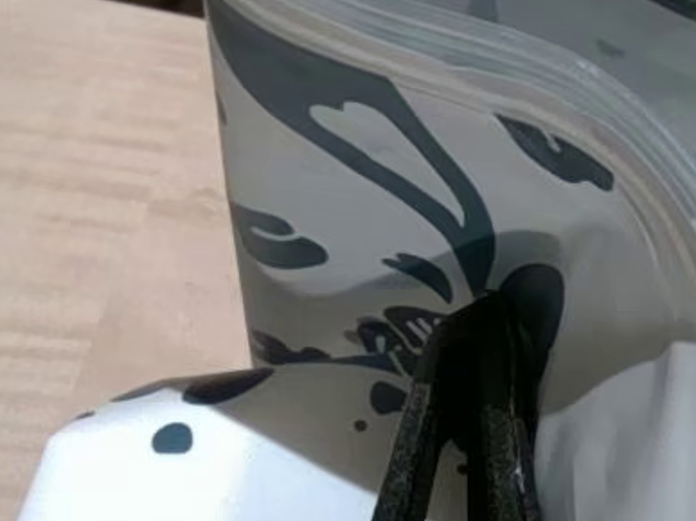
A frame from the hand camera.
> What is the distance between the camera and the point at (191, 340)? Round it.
28cm
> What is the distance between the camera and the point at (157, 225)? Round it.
31cm
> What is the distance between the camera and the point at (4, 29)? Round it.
36cm
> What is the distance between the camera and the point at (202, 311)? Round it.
29cm
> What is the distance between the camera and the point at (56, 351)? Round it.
27cm
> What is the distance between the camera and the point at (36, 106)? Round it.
34cm
